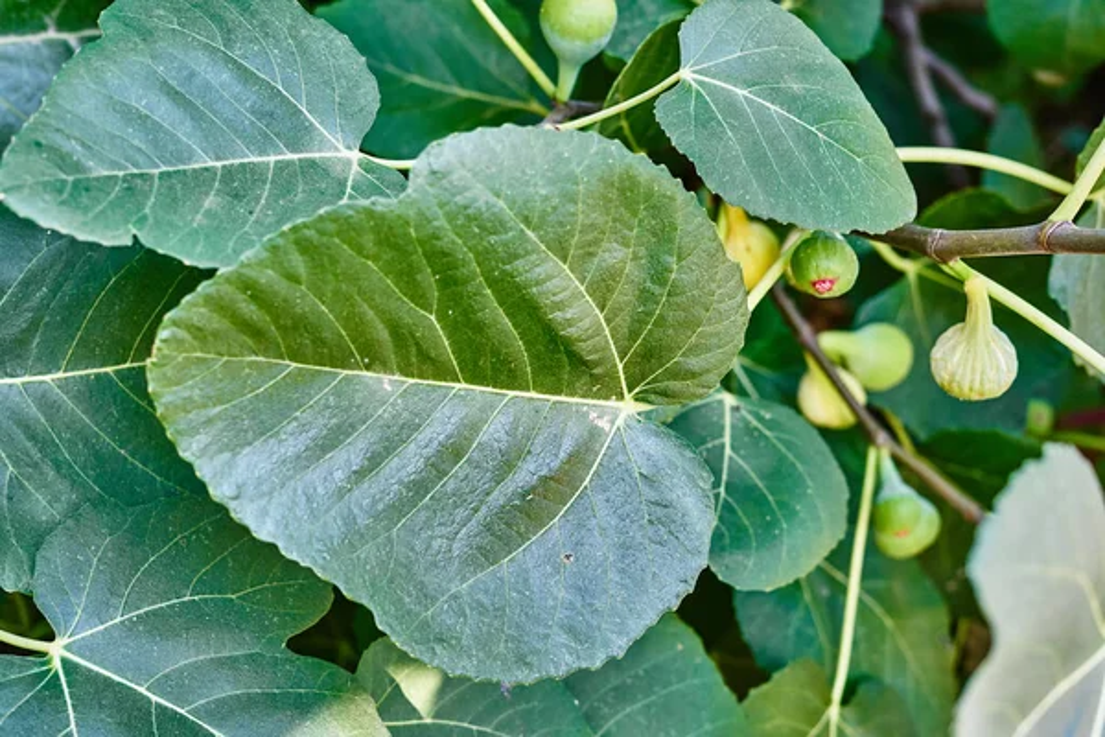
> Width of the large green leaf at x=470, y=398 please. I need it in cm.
It's about 13.7 cm across.
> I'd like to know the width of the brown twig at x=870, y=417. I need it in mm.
About 6 mm, judging by the image.
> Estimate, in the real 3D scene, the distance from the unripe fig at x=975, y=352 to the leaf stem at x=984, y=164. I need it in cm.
Around 6.5 cm.
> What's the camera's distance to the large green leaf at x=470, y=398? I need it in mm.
Around 421 mm.
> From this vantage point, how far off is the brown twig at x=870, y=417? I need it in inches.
It's roughly 22.0 in from the lens.
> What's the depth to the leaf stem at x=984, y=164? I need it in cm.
Approximately 49.1 cm.
